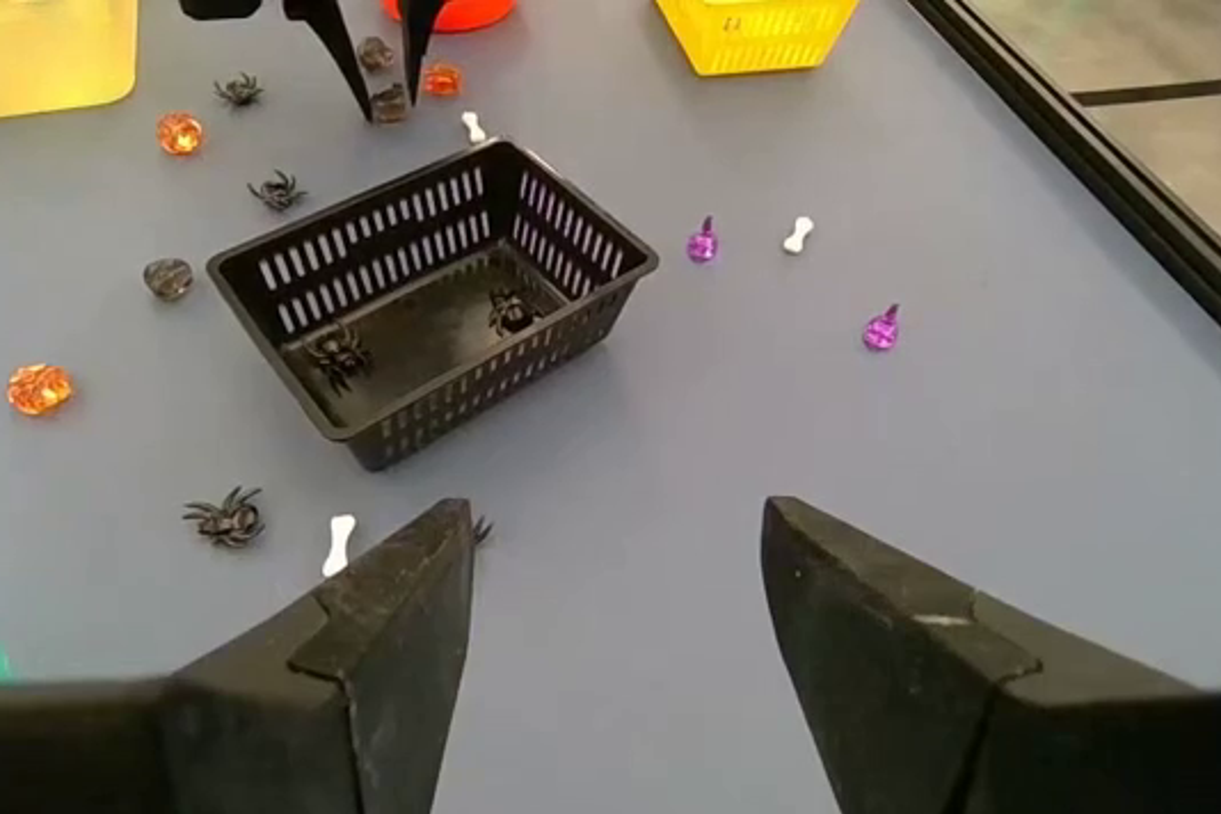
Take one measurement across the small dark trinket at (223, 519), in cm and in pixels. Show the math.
Actual span ≈ 2.4 cm
Edge pixels: (198, 522), (259, 515)
Span in pixels = sqrt((259 - 198)^2 + (522 - 515)^2) = 61 px
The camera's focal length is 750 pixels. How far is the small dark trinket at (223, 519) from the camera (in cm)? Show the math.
Distance from the camera = focal length * actual span / span in pixels = 750 * 2.4 / 61 = 29.5 cm
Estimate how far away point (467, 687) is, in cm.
25.9
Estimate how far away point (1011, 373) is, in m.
0.351
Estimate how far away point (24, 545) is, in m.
0.284
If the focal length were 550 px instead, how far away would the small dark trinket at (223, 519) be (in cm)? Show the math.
Distance from the camera = focal length * actual span / span in pixels = 550 * 2.4 / 61 = 21.6 cm
